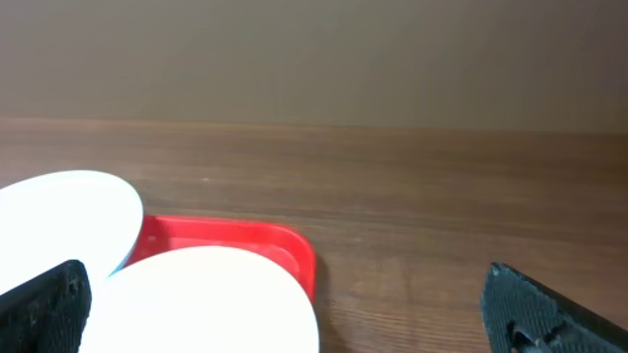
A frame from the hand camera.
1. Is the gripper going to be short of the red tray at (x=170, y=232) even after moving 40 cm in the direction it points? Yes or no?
No
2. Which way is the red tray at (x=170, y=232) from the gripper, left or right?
Left
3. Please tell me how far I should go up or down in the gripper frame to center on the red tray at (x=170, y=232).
Down 18.2 cm
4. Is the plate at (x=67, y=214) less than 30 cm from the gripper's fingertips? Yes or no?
No
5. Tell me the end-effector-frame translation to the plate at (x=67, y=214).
Left 22.0 cm, down 17.4 cm and forward 26.1 cm
